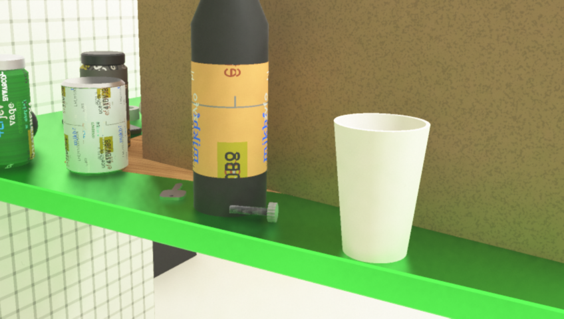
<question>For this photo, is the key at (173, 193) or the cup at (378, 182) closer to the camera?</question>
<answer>the cup</answer>
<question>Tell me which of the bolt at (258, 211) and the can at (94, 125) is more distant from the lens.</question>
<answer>the can</answer>
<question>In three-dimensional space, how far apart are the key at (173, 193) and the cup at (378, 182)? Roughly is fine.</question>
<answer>272 millimeters</answer>
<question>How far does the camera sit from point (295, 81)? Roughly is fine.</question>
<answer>689 millimeters</answer>
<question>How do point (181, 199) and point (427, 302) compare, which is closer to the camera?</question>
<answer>point (427, 302)</answer>
